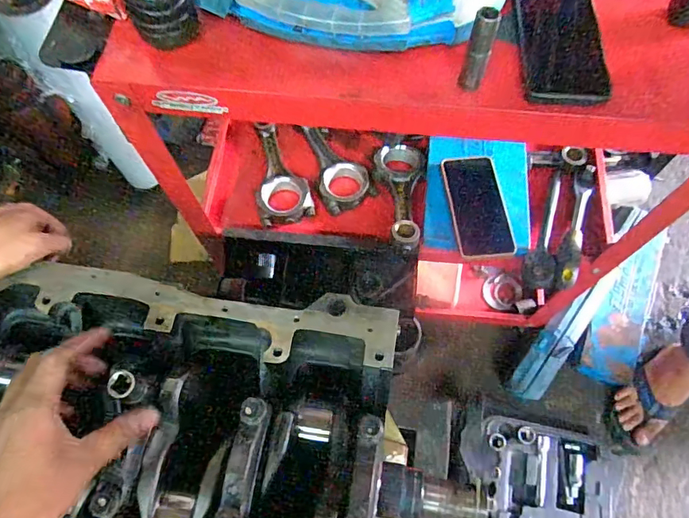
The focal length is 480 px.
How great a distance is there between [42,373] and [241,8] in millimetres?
353

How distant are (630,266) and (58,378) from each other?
1.139m

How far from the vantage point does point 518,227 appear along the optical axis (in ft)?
2.258

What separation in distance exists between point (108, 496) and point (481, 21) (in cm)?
48.8

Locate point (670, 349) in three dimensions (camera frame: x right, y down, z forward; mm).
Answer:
(692, 192, 1005)

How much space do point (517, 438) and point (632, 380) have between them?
11.27 inches

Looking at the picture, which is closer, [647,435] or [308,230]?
[308,230]

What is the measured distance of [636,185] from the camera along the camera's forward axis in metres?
1.077

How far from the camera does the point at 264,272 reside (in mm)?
751

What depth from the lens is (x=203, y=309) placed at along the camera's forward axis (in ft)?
1.451

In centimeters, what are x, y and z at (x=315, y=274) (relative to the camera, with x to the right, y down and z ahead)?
(-4.6, 2.4, 76.6)

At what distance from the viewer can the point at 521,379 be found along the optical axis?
3.155ft

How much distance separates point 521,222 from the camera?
27.33 inches

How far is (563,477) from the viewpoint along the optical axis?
0.917 m

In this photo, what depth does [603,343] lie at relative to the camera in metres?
1.020

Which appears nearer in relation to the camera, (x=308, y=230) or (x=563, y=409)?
(x=308, y=230)

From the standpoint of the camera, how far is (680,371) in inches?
38.66

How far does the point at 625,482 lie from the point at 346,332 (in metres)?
0.852

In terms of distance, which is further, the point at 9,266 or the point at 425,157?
the point at 425,157

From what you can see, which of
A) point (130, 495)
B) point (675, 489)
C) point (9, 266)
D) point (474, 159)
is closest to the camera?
point (130, 495)

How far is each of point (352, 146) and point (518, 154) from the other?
0.905 ft

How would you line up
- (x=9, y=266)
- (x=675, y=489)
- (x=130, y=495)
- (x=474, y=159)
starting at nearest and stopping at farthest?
(x=130, y=495), (x=9, y=266), (x=474, y=159), (x=675, y=489)

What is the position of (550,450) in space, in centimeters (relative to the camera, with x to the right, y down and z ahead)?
(40.6, 37.8, 93.2)
